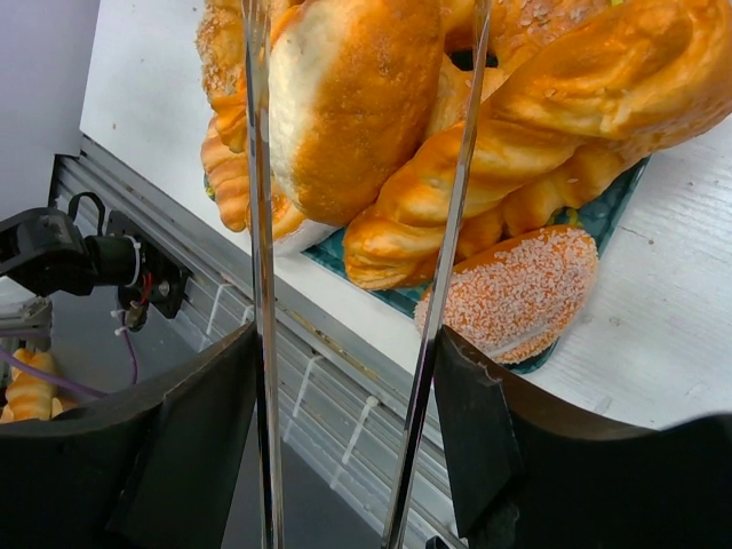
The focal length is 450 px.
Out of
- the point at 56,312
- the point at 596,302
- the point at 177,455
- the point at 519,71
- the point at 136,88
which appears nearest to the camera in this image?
the point at 177,455

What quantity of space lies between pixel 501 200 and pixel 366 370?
0.633 ft

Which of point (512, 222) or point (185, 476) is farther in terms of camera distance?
point (512, 222)

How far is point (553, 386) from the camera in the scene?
28.0 cm

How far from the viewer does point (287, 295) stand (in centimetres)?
42.9

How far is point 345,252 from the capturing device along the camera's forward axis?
0.939 ft

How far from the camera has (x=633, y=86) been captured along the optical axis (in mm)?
154

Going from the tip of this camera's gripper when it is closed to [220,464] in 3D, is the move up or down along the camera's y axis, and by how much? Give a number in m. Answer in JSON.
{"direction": "down", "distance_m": 0.027}

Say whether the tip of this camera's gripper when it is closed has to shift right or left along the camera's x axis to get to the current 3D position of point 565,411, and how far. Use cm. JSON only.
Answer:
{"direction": "right", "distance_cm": 4.1}

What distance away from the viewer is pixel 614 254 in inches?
10.13

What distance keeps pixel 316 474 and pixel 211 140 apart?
31.6cm

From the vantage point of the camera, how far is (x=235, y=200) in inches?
15.50

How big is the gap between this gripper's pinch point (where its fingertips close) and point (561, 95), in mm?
117

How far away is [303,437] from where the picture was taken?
418 mm

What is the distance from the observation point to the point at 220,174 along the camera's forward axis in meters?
0.39

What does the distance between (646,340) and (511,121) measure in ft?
0.51

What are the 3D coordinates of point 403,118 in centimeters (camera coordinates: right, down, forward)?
(1.8, -7.9, 21.7)

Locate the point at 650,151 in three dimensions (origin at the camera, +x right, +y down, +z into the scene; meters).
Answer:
(0.124, -0.057, 0.194)

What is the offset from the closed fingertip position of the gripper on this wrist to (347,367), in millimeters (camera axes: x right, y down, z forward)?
(-10, 58, 239)

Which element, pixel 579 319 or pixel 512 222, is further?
pixel 579 319

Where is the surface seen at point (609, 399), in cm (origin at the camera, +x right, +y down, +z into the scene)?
(14.3, 7.0, 26.2)

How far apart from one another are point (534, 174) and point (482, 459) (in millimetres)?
142

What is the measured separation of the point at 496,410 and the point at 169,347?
54.5 cm

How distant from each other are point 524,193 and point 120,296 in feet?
1.88

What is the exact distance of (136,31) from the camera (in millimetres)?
575

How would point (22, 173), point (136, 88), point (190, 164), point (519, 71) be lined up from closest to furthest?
point (519, 71) < point (190, 164) < point (136, 88) < point (22, 173)

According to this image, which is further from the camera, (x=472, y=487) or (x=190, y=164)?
(x=190, y=164)
